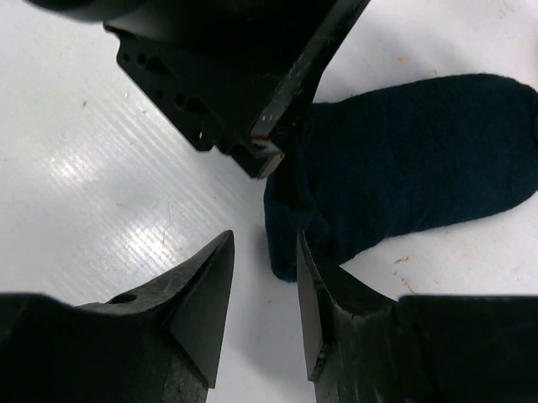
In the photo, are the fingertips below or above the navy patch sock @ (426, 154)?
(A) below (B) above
A
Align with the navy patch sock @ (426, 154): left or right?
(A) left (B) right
B
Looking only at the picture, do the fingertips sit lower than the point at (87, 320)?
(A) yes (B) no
B
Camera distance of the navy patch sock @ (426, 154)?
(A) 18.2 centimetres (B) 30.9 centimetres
A
